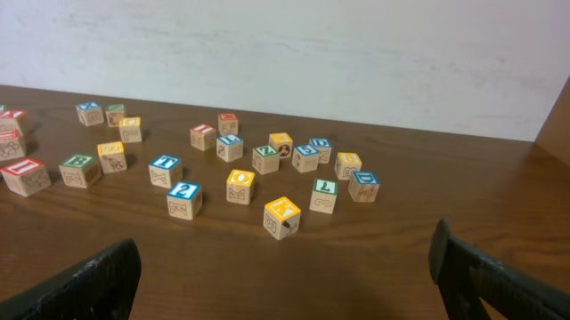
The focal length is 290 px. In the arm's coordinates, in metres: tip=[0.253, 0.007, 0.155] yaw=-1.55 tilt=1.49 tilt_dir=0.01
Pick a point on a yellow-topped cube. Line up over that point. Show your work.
Yellow-topped cube: at (281, 217)
Spot straight below the gripper: below the picture
Offset right in the picture ≈ 0.008 m
Offset up in the picture ≈ 0.170 m
Picture right, in the arm's axes = (cos(yaw), sin(yaw)) = (cos(-1.55), sin(-1.55)) = (0.021, -1.000)
Picture up, in the arm's axes = (-sin(yaw), cos(yaw)) = (1.000, 0.021)
Move = offset right × picture right + offset up × picture up = 0.008 × (0.021, -1.000) + 0.170 × (1.000, 0.021) = (0.170, -0.004) m
New position = tip + move = (0.253, 0.007) + (0.170, -0.004) = (0.423, 0.003) m
Distance to move = √(0.170² + (-0.004)²) = 0.170 m
Lined up before the move (within 0.02 m)? 0.170 ≥ 0.02, so no
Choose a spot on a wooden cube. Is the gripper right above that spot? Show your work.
Wooden cube: at (27, 177)
Spot straight below the gripper: below the picture
Offset right in the picture ≈ -0.286 m
Offset up in the picture ≈ 0.208 m
Picture right, in the arm's axes = (cos(yaw), sin(yaw)) = (cos(-1.55), sin(-1.55)) = (0.021, -1.000)
Picture up, in the arm's axes = (-sin(yaw), cos(yaw)) = (1.000, 0.021)
Move = offset right × picture right + offset up × picture up = -0.286 × (0.021, -1.000) + 0.208 × (1.000, 0.021) = (0.202, 0.290) m
New position = tip + move = (0.253, 0.007) + (0.202, 0.290) = (0.455, 0.297) m
Distance to move = √(0.202² + 0.290²) = 0.353 m
Lined up (within 0.02 m)? 0.353 ≥ 0.02, so no
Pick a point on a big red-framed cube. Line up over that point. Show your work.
Big red-framed cube: at (202, 132)
Spot straight below the gripper: below the picture
Offset right in the picture ≈ -0.118 m
Offset up in the picture ≈ 0.345 m
Picture right, in the arm's axes = (cos(yaw), sin(yaw)) = (cos(-1.55), sin(-1.55)) = (0.021, -1.000)
Picture up, in the arm's axes = (-sin(yaw), cos(yaw)) = (1.000, 0.021)
Move = offset right × picture right + offset up × picture up = -0.118 × (0.021, -1.000) + 0.345 × (1.000, 0.021) = (0.343, 0.125) m
New position = tip + move = (0.253, 0.007) + (0.343, 0.125) = (0.596, 0.132) m
Distance to move = √(0.343² + 0.125²) = 0.365 m
Lined up before the move (within 0.02 m)? 0.365 ≥ 0.02, so no
